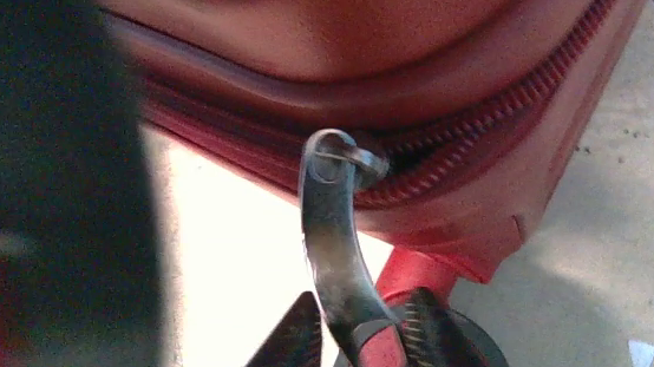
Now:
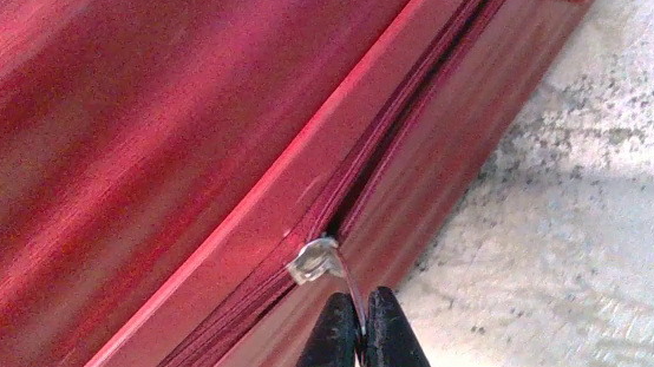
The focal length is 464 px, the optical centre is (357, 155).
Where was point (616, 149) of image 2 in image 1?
out of view
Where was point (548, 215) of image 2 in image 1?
out of view
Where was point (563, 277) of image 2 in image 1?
out of view
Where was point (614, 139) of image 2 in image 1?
out of view
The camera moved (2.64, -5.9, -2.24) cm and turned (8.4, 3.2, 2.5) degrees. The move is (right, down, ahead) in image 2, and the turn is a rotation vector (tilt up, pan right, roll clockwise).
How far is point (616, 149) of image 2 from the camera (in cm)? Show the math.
Same point in image 1: out of view, so can't triangulate
Depth by eye: about 24.3 cm
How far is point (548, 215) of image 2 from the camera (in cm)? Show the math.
Same point in image 1: out of view, so can't triangulate
Depth by eye: about 23.6 cm
